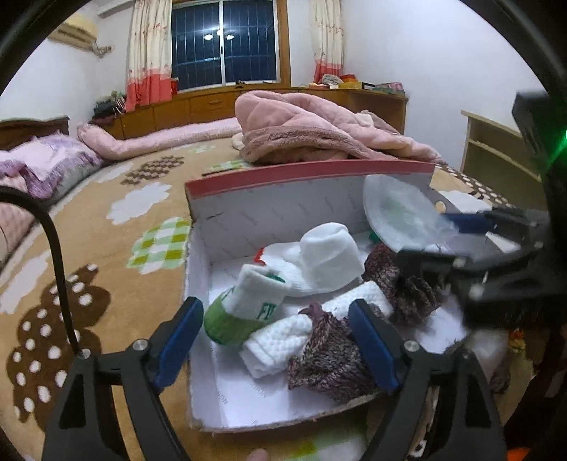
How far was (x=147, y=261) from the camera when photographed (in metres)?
0.226

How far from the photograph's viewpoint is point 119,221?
328mm

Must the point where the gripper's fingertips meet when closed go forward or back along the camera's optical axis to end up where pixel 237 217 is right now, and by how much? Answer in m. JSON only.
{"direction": "forward", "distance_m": 0.061}

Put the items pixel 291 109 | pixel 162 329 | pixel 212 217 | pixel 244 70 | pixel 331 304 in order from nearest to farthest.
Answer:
pixel 162 329, pixel 331 304, pixel 212 217, pixel 291 109, pixel 244 70

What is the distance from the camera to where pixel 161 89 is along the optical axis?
5.352ft

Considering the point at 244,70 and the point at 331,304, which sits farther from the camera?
the point at 244,70

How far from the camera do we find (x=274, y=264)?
0.175 meters

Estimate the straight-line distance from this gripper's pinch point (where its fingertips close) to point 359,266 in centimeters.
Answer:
6.9

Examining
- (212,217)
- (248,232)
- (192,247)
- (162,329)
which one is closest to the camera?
(162,329)

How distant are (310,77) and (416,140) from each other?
154.0 cm

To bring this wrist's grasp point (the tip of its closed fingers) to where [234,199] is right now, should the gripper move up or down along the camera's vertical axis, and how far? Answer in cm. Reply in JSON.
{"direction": "up", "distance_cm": 7.1}

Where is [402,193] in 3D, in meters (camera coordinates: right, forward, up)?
(0.125, 0.182, 0.048)

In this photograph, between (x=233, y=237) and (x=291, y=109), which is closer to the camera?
(x=233, y=237)

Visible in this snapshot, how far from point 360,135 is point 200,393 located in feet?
2.076

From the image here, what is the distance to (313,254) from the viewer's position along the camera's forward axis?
6.12 inches

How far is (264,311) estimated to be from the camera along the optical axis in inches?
4.94

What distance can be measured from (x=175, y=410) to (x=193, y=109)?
2.305 meters

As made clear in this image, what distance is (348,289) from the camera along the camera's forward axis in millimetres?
168

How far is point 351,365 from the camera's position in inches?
3.57

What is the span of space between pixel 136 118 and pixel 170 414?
2417mm

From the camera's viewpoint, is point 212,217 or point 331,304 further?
point 212,217

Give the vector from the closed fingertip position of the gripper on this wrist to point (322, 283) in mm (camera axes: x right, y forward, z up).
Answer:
(36, 27, 5)

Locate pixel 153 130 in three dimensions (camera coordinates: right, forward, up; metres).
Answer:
(-1.210, 1.726, 1.132)

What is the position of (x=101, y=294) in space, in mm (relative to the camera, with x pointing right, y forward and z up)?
(-195, 184, -58)

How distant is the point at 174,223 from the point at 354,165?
24.9cm

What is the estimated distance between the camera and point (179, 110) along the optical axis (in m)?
1.709
